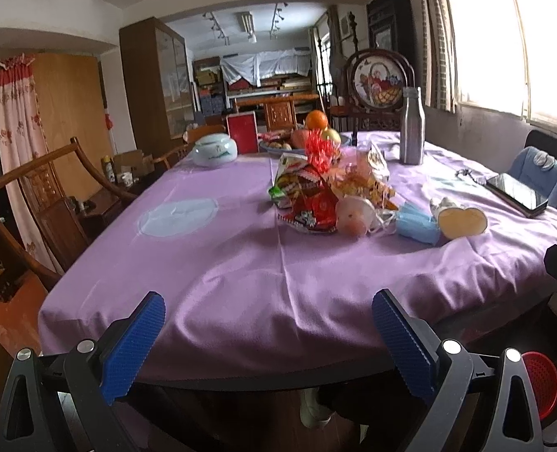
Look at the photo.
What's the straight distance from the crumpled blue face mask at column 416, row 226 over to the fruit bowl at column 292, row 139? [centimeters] 56.3cm.
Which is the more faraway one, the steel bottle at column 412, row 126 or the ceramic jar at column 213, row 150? The ceramic jar.
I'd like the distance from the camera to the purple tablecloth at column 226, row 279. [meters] 0.264m.
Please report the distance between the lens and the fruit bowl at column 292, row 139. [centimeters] 77.3cm.
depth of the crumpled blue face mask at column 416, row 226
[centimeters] 30.1cm.
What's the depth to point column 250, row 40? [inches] 142.8in.
